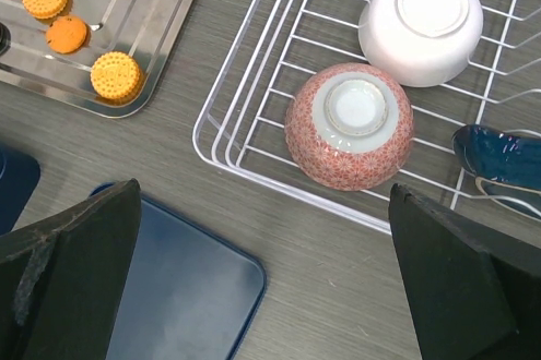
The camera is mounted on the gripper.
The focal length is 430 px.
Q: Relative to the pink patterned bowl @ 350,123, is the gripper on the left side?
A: yep
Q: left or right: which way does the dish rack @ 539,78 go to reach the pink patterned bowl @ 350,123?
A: left
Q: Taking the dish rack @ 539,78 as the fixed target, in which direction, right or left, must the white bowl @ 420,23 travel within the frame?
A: right
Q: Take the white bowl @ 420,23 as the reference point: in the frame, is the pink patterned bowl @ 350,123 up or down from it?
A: down
